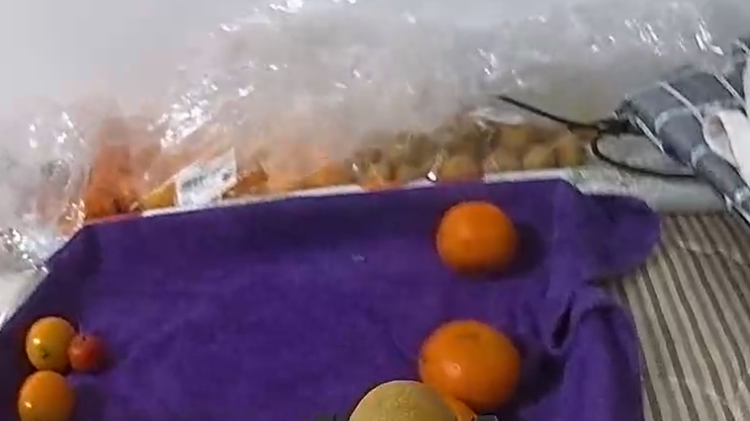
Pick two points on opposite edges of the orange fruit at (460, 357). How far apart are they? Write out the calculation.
Physical size: about 4.1 cm
Edge pixels: (426, 340), (517, 386)
Apparent size = sqrt((517 - 426)^2 + (386 - 340)^2) = 102 px
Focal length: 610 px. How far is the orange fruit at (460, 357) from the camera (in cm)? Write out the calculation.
Depth = focal length * physical size / apparent size = 610 * 4.1 / 102 = 24.5 cm
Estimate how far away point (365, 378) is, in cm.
28.0
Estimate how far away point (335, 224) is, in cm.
36.7
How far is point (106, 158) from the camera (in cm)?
45.5
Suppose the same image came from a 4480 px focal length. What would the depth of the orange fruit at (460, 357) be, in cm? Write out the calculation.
Depth = focal length * physical size / apparent size = 4480 * 4.1 / 102 = 180.1 cm
